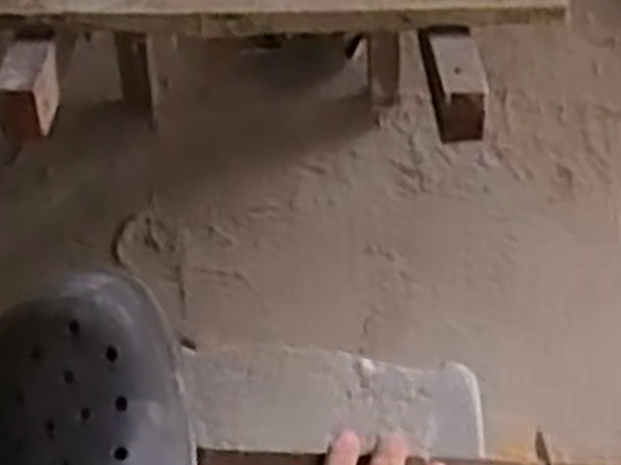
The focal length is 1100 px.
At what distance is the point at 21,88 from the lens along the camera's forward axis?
541 millimetres

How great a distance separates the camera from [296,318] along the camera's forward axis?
0.745 m

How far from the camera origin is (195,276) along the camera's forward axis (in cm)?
75.8

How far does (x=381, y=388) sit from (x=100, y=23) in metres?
0.264

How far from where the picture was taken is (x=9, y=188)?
2.585 feet

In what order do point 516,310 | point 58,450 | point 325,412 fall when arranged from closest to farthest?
point 58,450 < point 325,412 < point 516,310

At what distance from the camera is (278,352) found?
66.9 cm

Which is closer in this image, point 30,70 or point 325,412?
point 30,70

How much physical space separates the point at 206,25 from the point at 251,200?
0.221 m

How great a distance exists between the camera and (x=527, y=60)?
81.9 centimetres

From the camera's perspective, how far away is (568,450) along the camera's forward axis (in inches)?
27.54

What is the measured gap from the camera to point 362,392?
65.1 cm

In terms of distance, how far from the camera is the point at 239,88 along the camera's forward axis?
81.1 centimetres

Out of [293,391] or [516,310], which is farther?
[516,310]

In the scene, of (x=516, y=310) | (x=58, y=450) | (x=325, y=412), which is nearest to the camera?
(x=58, y=450)

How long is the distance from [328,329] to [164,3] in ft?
0.856

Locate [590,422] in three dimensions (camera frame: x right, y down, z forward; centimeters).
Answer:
(18.1, 12.3, 70.9)

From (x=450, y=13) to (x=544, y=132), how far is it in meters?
0.244

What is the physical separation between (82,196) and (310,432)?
257mm

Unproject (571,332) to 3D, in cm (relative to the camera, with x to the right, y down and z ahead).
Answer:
(17.5, 6.7, 73.9)

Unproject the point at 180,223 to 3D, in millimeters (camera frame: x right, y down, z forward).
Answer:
(-91, -6, 773)

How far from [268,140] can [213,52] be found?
0.083 metres
